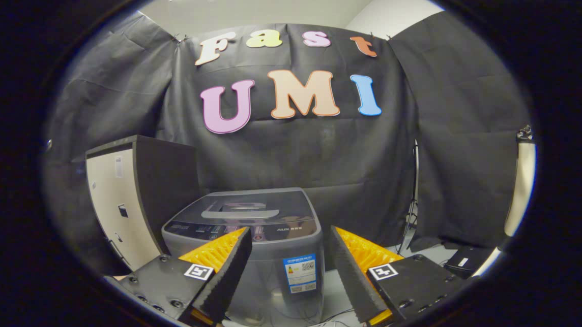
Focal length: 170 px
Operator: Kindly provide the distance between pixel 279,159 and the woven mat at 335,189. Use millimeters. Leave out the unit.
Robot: Can't see any woven mat.
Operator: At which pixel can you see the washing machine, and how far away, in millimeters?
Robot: 266,249, 255 millimetres
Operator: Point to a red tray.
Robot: Can't see any red tray.
